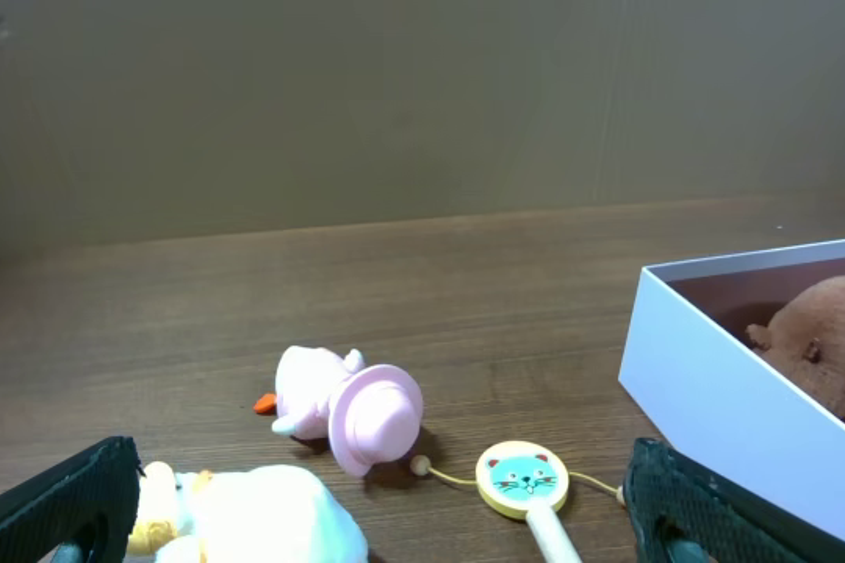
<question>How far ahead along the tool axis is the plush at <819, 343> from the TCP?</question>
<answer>About 163 mm along the axis.</answer>
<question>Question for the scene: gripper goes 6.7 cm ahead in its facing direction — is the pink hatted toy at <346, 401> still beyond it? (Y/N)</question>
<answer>Y</answer>
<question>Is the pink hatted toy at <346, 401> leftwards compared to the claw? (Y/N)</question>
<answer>Y</answer>
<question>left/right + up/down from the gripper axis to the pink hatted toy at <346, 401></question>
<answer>Go 21 mm to the left and 110 mm down.</answer>
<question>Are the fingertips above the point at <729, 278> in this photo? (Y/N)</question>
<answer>N.</answer>
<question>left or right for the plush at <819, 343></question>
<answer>The plush at <819, 343>? right.</answer>
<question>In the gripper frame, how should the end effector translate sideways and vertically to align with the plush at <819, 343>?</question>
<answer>To line the gripper up with the plush at <819, 343> in its own frame, it should move 238 mm to the right and 79 mm down.</answer>
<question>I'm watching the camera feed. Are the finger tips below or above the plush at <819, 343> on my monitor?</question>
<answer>The finger tips appear below the plush at <819, 343> in the photo.</answer>
